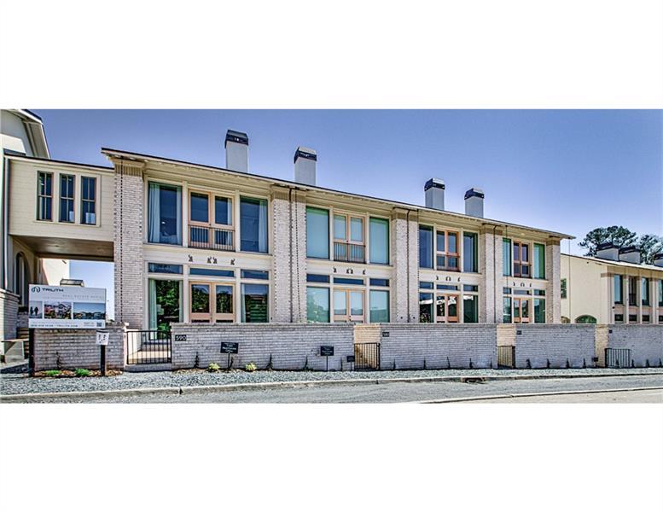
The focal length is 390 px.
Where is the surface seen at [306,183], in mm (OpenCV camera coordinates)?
(-1036, -3018, 16438)

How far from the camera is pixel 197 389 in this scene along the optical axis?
8.70 metres

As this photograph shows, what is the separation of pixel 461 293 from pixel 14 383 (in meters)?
16.9

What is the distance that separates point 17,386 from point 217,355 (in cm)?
434

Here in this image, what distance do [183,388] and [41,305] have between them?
13.4 feet

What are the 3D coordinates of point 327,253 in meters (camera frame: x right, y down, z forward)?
(-0.18, -0.12, 16.11)

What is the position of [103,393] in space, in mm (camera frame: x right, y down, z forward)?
(-4701, 2843, 8102)

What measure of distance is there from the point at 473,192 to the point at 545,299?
7.12 meters

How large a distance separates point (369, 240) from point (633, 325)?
13.4 meters

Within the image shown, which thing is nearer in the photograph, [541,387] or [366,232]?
[541,387]

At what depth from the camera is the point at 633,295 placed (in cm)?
2870

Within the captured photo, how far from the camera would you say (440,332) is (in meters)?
14.0

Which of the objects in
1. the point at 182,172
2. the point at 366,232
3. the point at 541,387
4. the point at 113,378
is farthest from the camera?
the point at 366,232

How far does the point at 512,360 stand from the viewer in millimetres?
15359

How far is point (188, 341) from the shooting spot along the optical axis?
35.1 ft

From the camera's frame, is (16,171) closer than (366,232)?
Yes

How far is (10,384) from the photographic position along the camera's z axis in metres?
8.52

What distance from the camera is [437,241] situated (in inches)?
739

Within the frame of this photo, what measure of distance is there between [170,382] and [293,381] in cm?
290

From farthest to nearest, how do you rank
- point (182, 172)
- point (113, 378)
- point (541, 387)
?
point (182, 172)
point (541, 387)
point (113, 378)

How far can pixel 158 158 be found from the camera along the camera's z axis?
12609 mm

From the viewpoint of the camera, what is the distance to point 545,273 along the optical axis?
2172 cm
